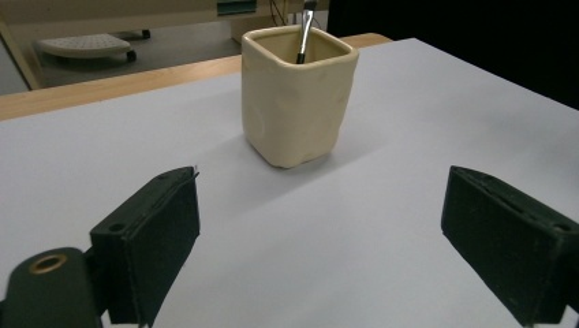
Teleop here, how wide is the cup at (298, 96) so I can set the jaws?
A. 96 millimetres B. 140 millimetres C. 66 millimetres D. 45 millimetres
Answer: A
